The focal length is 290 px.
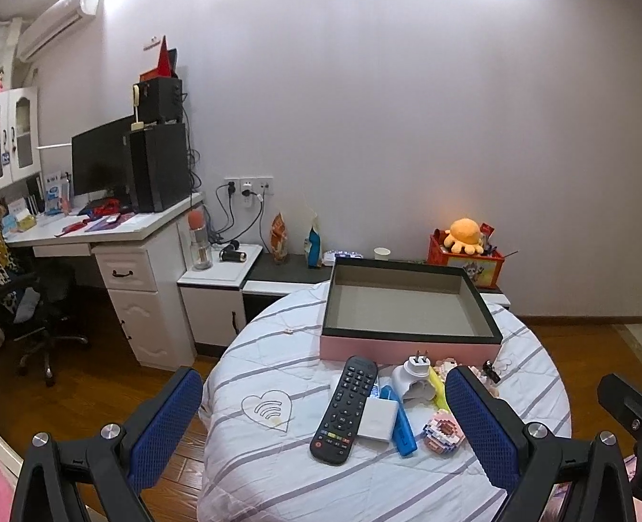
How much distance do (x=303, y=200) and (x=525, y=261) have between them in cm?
127.5

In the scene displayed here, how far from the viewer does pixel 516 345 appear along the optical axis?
1.396 ft

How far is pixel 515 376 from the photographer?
36.3 centimetres

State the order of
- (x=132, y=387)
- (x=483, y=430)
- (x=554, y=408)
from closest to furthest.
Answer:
(x=483, y=430) < (x=554, y=408) < (x=132, y=387)

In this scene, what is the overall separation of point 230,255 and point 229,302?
0.753ft

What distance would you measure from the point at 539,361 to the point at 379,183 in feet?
3.49

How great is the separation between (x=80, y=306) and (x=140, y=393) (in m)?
1.15

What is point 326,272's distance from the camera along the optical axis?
1.30 metres

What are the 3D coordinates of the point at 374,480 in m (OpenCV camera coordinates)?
(0.057, 0.231, 0.244)

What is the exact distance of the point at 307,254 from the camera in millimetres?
1345

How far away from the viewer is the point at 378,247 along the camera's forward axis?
143.6 centimetres

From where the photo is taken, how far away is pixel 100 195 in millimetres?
1303

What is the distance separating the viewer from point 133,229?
0.90 m

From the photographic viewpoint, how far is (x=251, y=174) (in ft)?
4.36

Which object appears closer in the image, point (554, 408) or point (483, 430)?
point (483, 430)

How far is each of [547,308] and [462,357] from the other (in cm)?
170.4

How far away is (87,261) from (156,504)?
1718mm

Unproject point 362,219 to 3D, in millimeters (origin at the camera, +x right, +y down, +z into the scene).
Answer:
(198, -198, 1382)

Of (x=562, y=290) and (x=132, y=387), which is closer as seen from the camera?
(x=132, y=387)

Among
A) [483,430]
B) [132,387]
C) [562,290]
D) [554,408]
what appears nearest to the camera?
[483,430]

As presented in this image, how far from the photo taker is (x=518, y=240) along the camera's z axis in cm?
133.4

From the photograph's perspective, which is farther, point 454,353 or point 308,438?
point 454,353

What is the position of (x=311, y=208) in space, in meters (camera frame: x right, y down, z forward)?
(-0.044, -0.249, 1.379)
